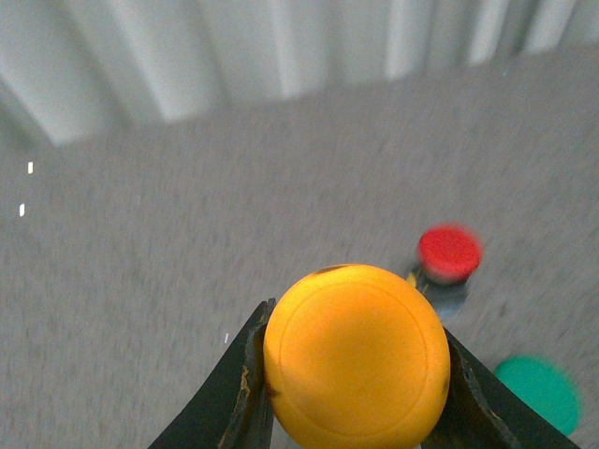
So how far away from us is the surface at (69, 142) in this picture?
The range from the camera to the surface at (69, 142) is 49 centimetres.

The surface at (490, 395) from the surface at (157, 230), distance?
The vector from the surface at (490, 395) to the surface at (157, 230) has a length of 35 centimetres.

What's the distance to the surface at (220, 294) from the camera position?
By my estimate, the surface at (220, 294) is 32 centimetres from the camera.

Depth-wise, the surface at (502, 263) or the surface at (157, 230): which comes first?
For the surface at (502, 263) versus the surface at (157, 230), closer to the camera is the surface at (502, 263).

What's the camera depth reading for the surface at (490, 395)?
The depth of the surface at (490, 395) is 7 centimetres.

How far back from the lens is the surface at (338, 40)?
The distance between the lens and the surface at (338, 40) is 46 centimetres.

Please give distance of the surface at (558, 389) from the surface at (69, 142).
The surface at (558, 389) and the surface at (69, 142) sit about 57 centimetres from each other.

